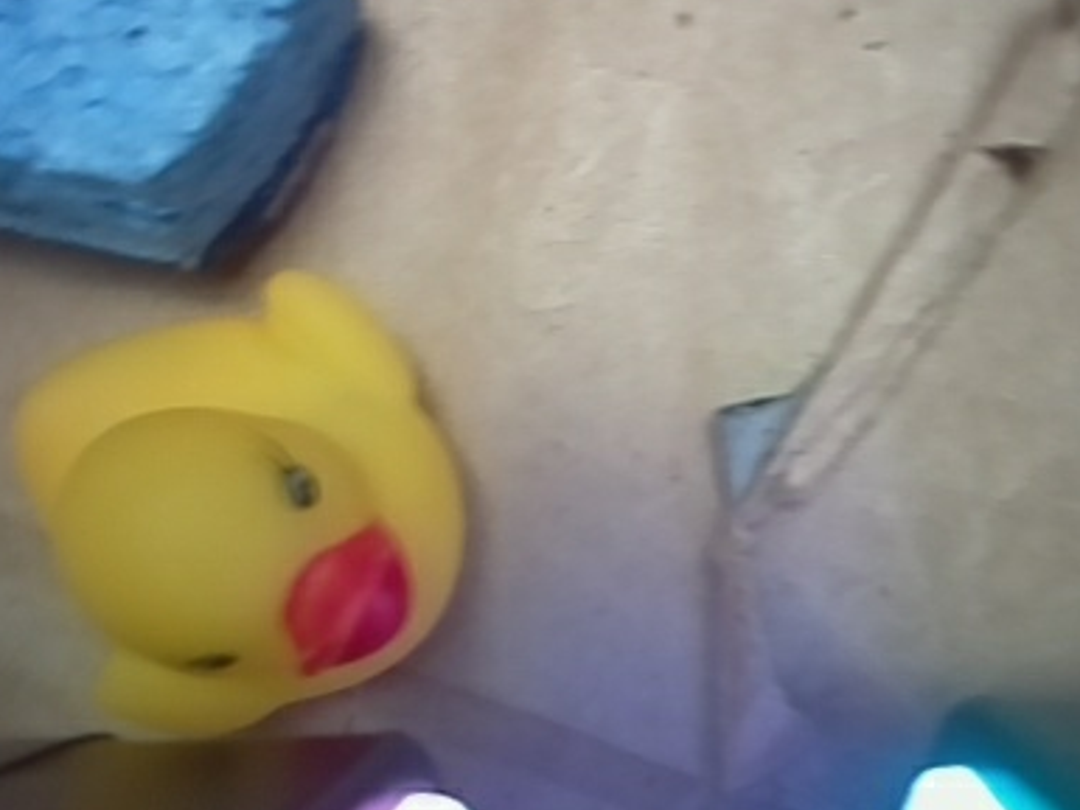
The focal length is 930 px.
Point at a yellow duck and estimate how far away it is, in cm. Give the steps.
Pixel: (242, 480)
Edge pixels: (66, 573), (436, 434)
Apparent size = √((436 - 66)² + (573 - 434)²) = 395 px
Real size ≈ 2.8 cm
Depth = focal length · real size / apparent size = 930 · 2.8 / 395 = 6.6 cm
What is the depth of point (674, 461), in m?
0.078
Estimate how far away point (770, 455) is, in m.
0.078
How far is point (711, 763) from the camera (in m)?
0.080
